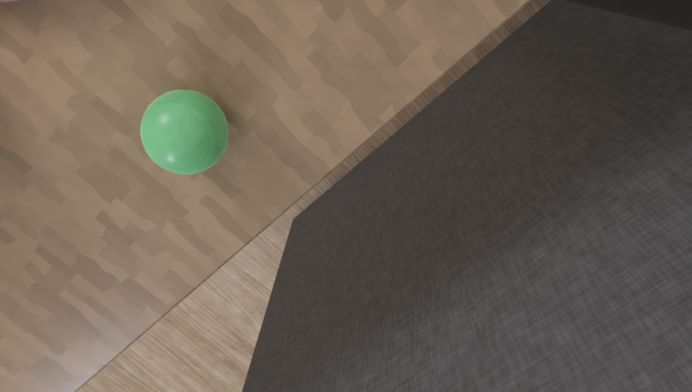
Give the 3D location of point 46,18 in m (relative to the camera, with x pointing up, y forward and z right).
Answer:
(0.120, 0.359, -0.202)

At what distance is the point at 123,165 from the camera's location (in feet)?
1.316

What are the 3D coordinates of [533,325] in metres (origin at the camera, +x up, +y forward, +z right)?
(-0.111, 0.454, 0.160)

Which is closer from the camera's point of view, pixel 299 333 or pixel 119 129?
pixel 119 129

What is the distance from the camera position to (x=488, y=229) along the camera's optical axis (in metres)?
0.617

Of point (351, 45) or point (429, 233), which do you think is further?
point (429, 233)

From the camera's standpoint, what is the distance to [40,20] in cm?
35.9

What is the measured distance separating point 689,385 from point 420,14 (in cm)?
28.5

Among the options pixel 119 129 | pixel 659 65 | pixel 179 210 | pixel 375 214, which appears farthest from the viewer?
pixel 375 214

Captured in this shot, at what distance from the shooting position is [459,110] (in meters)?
0.991

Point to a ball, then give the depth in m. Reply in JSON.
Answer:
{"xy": [184, 131], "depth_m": 0.331}

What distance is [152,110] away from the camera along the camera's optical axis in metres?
0.336

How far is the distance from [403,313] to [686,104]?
0.364 meters

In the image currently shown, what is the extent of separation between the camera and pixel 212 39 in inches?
14.17

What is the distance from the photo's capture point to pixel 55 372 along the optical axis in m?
0.490

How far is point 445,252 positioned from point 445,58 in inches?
13.32

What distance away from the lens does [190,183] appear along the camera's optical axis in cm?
40.5

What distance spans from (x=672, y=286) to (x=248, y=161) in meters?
0.321
